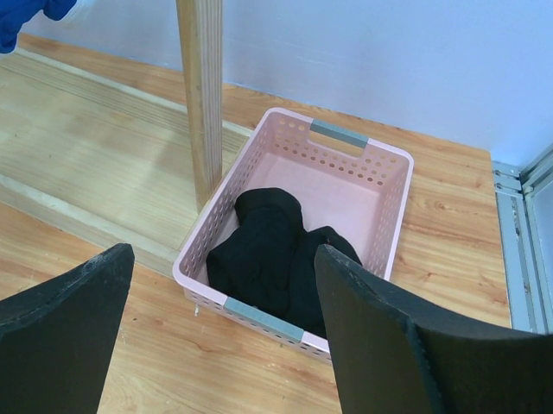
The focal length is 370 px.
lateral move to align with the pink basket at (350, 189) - right: 17.2 cm
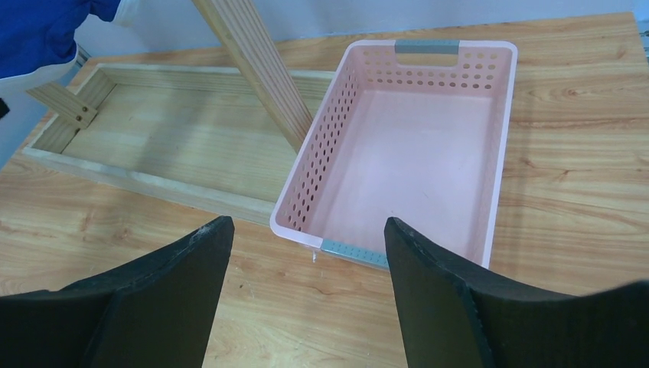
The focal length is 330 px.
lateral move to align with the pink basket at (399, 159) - right: 10.9 cm
